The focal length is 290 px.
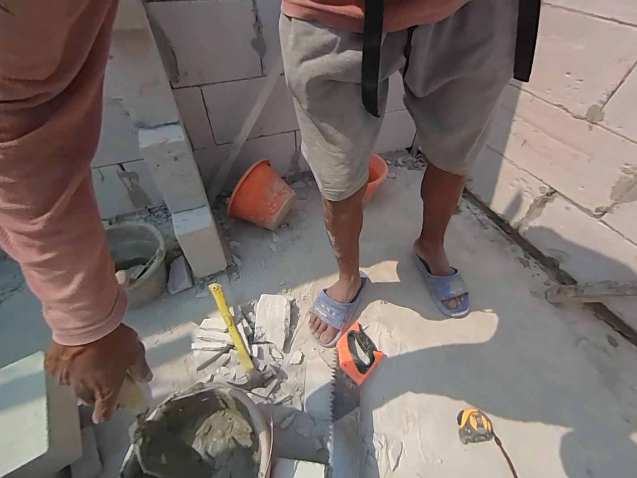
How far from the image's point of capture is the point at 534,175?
91.4cm

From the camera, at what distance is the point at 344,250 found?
27.92 inches

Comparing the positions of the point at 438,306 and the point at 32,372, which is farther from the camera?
the point at 438,306

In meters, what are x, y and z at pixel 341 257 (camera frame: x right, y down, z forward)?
(0.060, 0.050, 0.757)

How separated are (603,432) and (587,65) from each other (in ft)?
2.90

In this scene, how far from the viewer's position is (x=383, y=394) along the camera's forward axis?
2.348 feet

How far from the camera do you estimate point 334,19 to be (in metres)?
0.38

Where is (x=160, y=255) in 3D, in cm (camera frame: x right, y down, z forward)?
(-42.9, 4.6, 77.9)

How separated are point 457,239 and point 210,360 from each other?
943 millimetres

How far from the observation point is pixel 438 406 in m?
0.70

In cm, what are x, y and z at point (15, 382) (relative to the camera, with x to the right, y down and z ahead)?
(-55.8, 26.5, 52.7)

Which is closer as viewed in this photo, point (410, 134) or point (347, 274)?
point (347, 274)

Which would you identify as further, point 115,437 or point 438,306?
point 438,306

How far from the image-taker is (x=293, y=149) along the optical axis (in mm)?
1131

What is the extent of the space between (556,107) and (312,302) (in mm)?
897

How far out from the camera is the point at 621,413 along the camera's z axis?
0.69 meters

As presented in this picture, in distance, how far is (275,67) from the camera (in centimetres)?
86.3

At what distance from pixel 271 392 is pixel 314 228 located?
0.57 metres

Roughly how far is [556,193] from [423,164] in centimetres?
56.0

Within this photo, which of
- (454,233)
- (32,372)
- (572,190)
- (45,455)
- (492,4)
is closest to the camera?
(492,4)

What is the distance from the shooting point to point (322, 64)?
1.304ft

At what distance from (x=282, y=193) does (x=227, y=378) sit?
1.862 feet

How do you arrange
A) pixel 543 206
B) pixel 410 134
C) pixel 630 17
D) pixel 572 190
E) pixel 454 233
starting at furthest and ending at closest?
pixel 410 134, pixel 454 233, pixel 543 206, pixel 572 190, pixel 630 17
